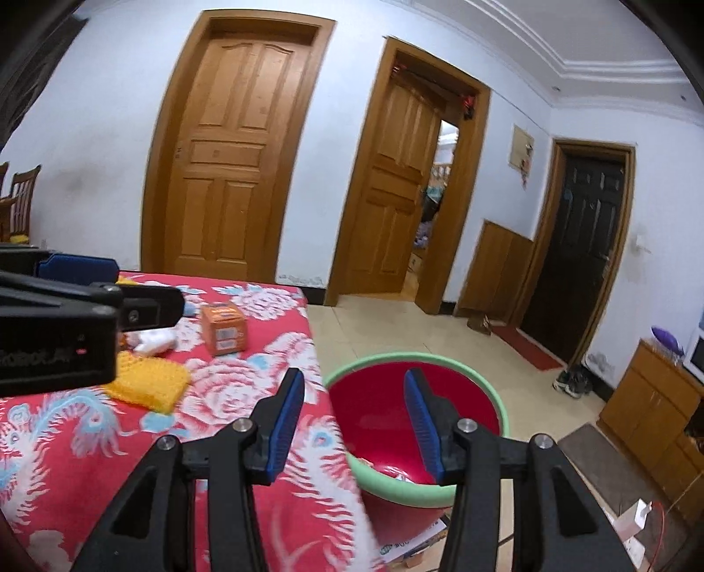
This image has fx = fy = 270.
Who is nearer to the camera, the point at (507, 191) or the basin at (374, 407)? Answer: basin at (374, 407)
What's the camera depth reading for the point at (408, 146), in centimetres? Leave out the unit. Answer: 188
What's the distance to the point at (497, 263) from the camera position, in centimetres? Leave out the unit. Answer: 210
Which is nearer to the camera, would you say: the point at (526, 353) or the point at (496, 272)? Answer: point at (526, 353)
